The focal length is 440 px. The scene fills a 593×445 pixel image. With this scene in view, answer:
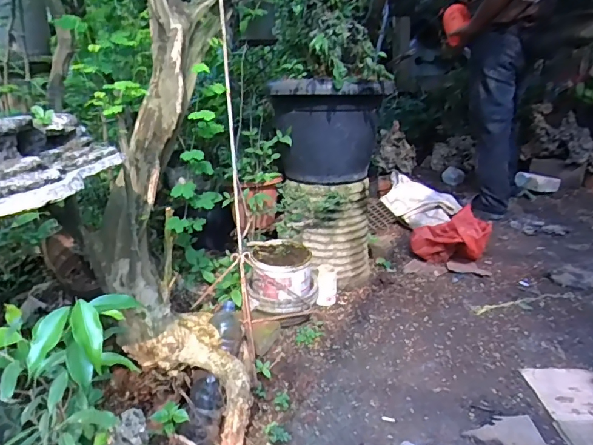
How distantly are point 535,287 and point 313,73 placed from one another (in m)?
1.014

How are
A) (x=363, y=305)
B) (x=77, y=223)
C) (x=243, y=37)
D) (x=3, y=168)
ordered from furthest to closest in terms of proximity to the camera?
(x=243, y=37) → (x=363, y=305) → (x=77, y=223) → (x=3, y=168)

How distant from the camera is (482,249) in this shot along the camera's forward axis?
156.8 centimetres

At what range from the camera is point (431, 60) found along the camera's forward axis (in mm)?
2688

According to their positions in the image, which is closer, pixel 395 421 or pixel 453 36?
pixel 395 421

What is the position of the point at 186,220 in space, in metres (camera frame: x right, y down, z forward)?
(-0.228, -0.003, 0.908)

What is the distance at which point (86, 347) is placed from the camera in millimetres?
359

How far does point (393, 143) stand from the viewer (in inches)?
87.86

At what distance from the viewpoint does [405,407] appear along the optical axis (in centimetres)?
100.4

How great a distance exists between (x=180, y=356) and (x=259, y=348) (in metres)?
0.275

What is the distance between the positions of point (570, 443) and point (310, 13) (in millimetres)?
1208

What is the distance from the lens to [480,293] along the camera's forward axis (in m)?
1.478

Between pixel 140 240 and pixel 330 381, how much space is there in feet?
1.885

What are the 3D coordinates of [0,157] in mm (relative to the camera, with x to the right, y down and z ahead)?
(-326, -72, 483)

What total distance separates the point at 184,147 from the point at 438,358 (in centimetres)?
122.1

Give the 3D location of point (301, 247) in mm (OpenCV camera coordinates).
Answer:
(14, 74, 1328)

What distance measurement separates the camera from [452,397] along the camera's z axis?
1.023 m

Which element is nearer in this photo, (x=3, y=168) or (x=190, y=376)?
(x=3, y=168)

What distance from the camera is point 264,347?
1.177m

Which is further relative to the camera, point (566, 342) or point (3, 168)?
point (566, 342)

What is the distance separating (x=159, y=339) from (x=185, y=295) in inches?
15.89

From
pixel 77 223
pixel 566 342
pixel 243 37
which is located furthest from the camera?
pixel 243 37

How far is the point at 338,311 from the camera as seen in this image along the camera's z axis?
1.382 metres
